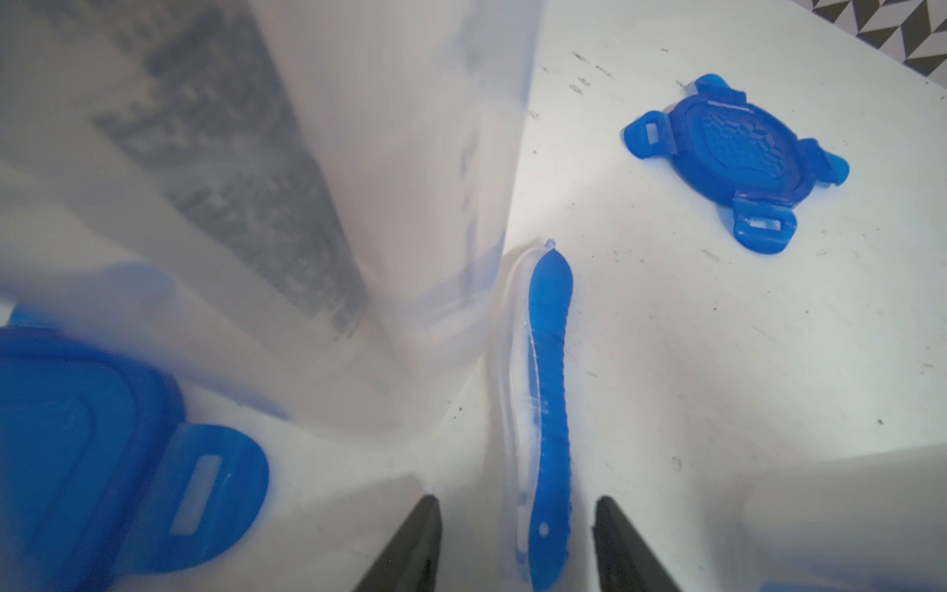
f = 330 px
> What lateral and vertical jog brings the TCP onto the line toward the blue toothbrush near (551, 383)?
Right 0.6in and up 0.7in.
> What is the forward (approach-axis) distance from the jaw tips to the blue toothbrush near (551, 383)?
1.1in.
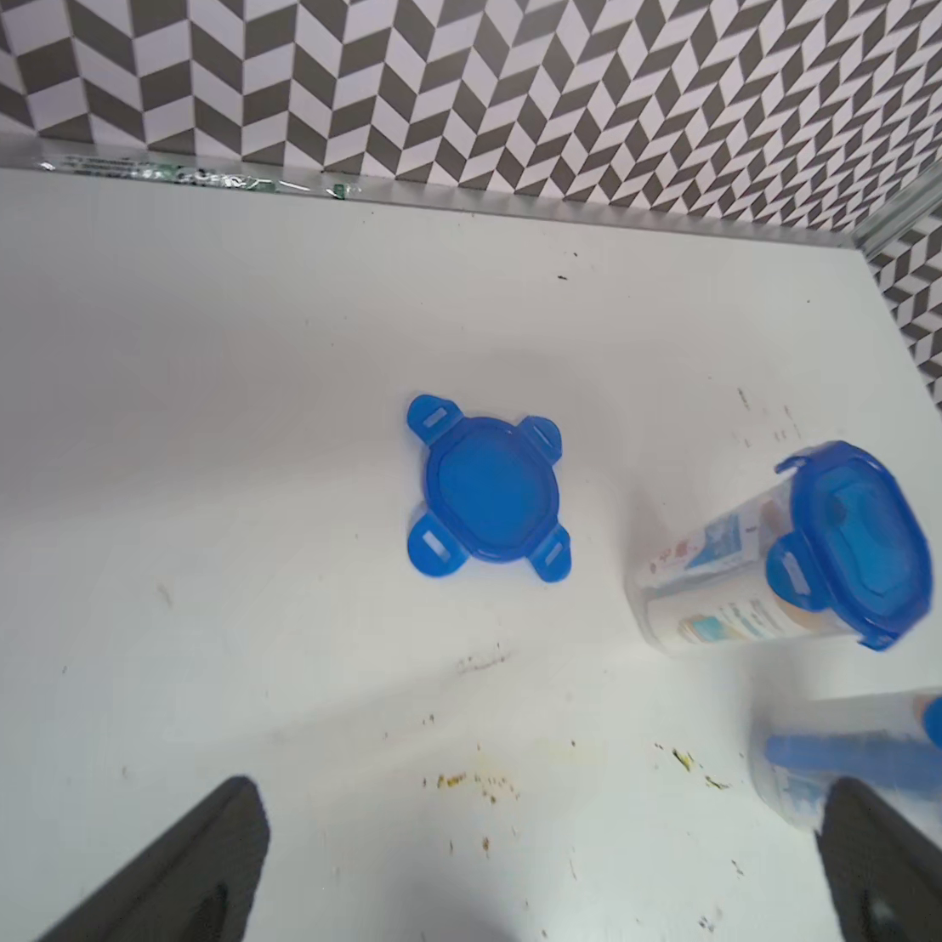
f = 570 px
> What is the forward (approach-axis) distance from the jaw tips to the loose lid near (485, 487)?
9.4in.
